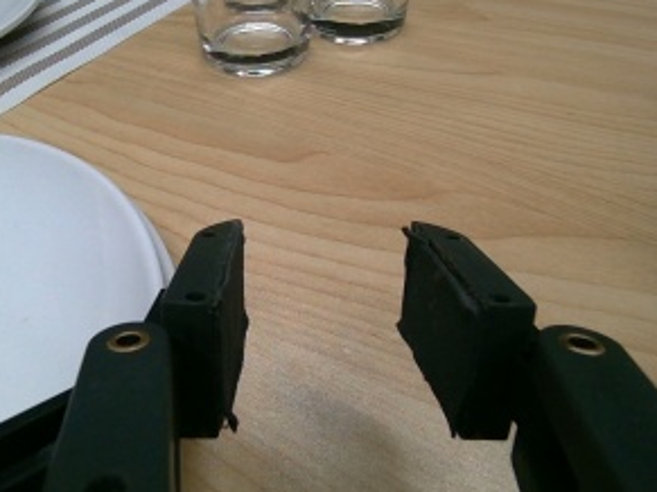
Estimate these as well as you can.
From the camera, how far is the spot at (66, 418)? Around 5.2 centimeters.
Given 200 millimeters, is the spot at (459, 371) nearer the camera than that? yep
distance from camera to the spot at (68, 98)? Looks like 22.7 centimeters.
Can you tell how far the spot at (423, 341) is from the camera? 9.1 centimeters, roughly.
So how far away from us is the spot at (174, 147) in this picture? Close to 20.1 centimeters.
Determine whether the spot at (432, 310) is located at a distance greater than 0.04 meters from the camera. yep
